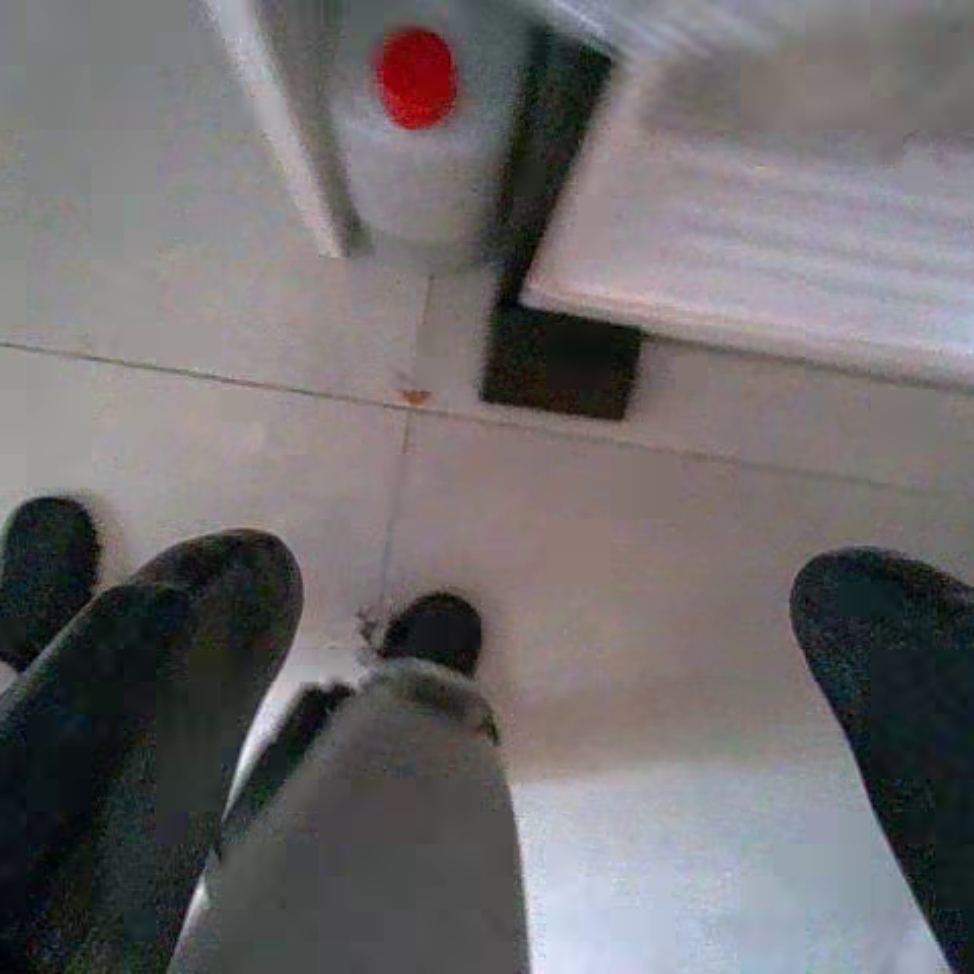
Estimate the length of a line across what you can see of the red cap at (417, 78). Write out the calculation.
Actual size ~ 4.0 cm
Edges: (374, 78), (457, 78)
Apparent size = 457 - 374 = 83 px
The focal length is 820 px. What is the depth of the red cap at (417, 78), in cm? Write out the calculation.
Distance from the camera = focal length * actual size / apparent size = 820 * 4.0 / 83 = 39.5 cm
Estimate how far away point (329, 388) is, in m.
0.623
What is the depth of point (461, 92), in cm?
40.3
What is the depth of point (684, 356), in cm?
62.1
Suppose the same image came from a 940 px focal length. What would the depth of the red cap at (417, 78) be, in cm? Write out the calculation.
Distance from the camera = focal length * actual size / apparent size = 940 * 4.0 / 83 = 45.3 cm
